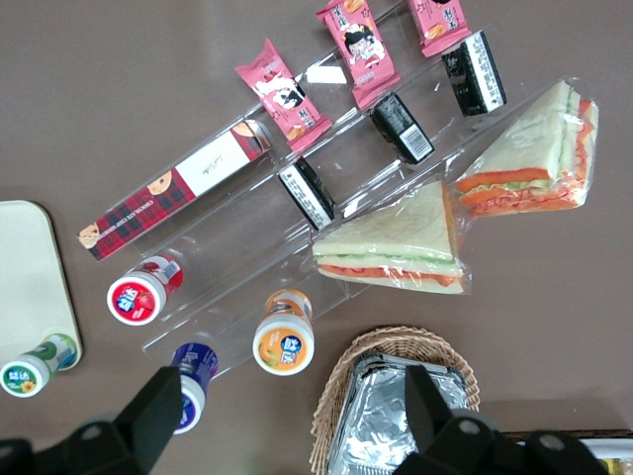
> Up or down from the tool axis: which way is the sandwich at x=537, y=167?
up
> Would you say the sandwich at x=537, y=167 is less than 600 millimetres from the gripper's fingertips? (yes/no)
yes
